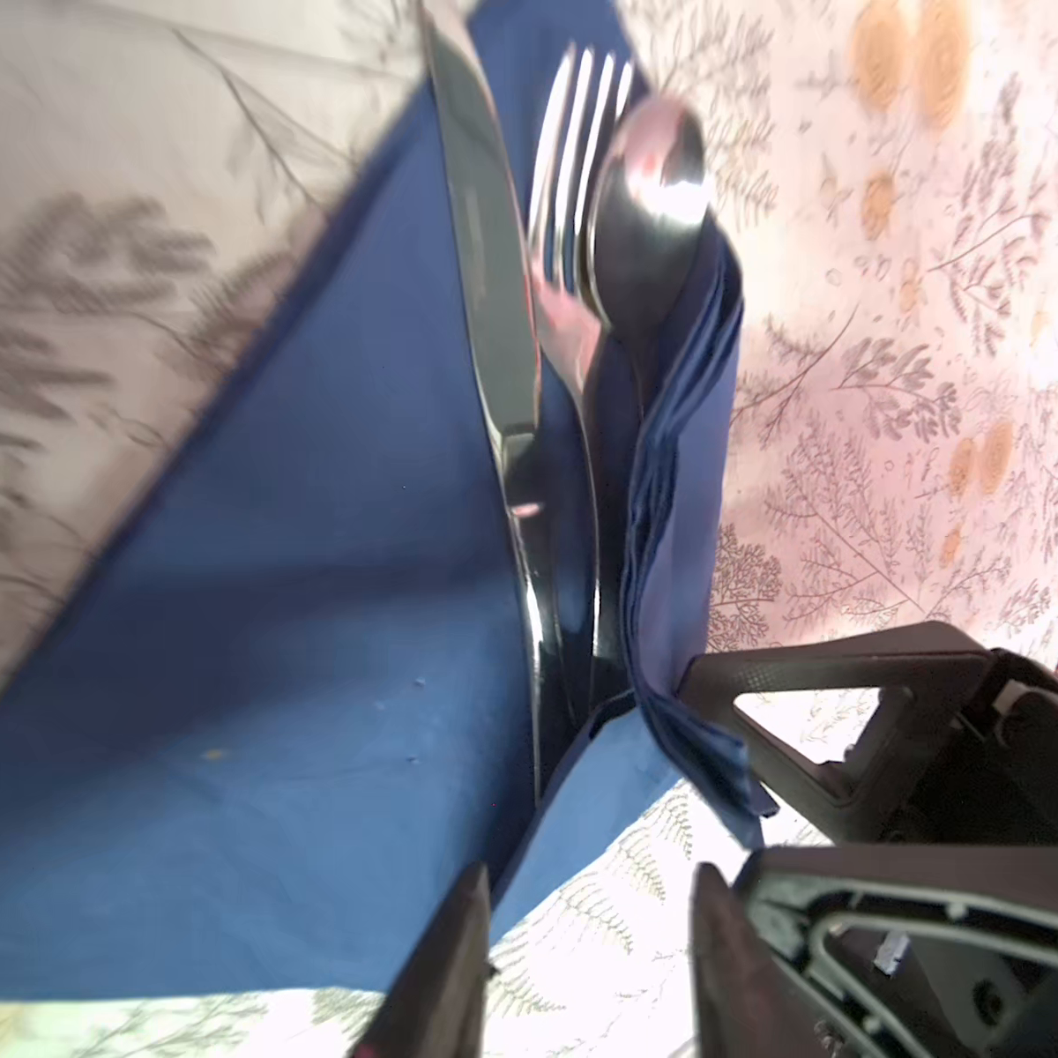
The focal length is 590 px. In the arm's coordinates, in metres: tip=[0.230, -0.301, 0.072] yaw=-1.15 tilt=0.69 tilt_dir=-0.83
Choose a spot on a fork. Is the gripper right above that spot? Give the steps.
Fork: at (566, 156)
Going straight down, the gripper lands at: (427, 729)
Gap right in the picture ~ 0.039 m
Gap up in the picture ~ 0.118 m
Picture right, in the arm's axes = (cos(yaw), sin(yaw)) = (cos(-1.15), sin(-1.15)) = (0.408, -0.913)
Picture up, in the arm's axes = (-sin(yaw), cos(yaw)) = (0.913, 0.408)
Move = gap right * picture right + gap up * picture up = 0.039 * (0.408, -0.913) + 0.118 * (0.913, 0.408) = (0.124, 0.013) m
New position = tip + move = (0.230, -0.301) + (0.124, 0.013) = (0.354, -0.288) m
Distance to move = sqrt(0.124**2 + 0.013**2) = 0.125 m
Lined up (within 0.02 m)? 0.125 >= 0.02, so no
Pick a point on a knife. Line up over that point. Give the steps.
Knife: at (478, 167)
Going straight down, the gripper lands at: (427, 729)
Gap right in the picture ~ 0.018 m
Gap up in the picture ~ 0.113 m
Picture right, in the arm's axes = (cos(yaw), sin(yaw)) = (cos(-1.15), sin(-1.15)) = (0.408, -0.913)
Picture up, in the arm's axes = (-sin(yaw), cos(yaw)) = (0.913, 0.408)
Move = gap right * picture right + gap up * picture up = 0.018 * (0.408, -0.913) + 0.113 * (0.913, 0.408) = (0.111, 0.030) m
New position = tip + move = (0.230, -0.301) + (0.111, 0.030) = (0.341, -0.271) m
Distance to move = sqrt(0.111**2 + 0.030**2) = 0.115 m
Lined up before moving (within 0.02 m)? 0.115 >= 0.02, so no
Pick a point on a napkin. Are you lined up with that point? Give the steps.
Napkin: at (219, 799)
Going straight down, the gripper lands at: (427, 729)
Gap right in the picture ~ -0.041 m
Gap up in the picture ~ 0.001 m
Picture right, in the arm's axes = (cos(yaw), sin(yaw)) = (cos(-1.15), sin(-1.15)) = (0.408, -0.913)
Picture up, in the arm's axes = (-sin(yaw), cos(yaw)) = (0.913, 0.408)
Move = gap right * picture right + gap up * picture up = -0.041 * (0.408, -0.913) + 0.001 * (0.913, 0.408) = (-0.016, 0.038) m
New position = tip + move = (0.230, -0.301) + (-0.016, 0.038) = (0.214, -0.263) m
Distance to move = sqrt((-0.016)**2 + 0.038**2) = 0.041 m
Lined up (within 0.02 m)? 0.041 >= 0.02, so no
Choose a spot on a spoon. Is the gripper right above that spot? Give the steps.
Spoon: at (654, 189)
Going straight down, the gripper lands at: (427, 729)
Gap right in the picture ~ 0.060 m
Gap up in the picture ~ 0.115 m
Picture right, in the arm's axes = (cos(yaw), sin(yaw)) = (cos(-1.15), sin(-1.15)) = (0.408, -0.913)
Picture up, in the arm's axes = (-sin(yaw), cos(yaw)) = (0.913, 0.408)
Move = gap right * picture right + gap up * picture up = 0.060 * (0.408, -0.913) + 0.115 * (0.913, 0.408) = (0.129, -0.008) m
New position = tip + move = (0.230, -0.301) + (0.129, -0.008) = (0.359, -0.309) m
Distance to move = sqrt(0.129**2 + (-0.008)**2) = 0.129 m
Lined up (within 0.02 m)? 0.129 >= 0.02, so no
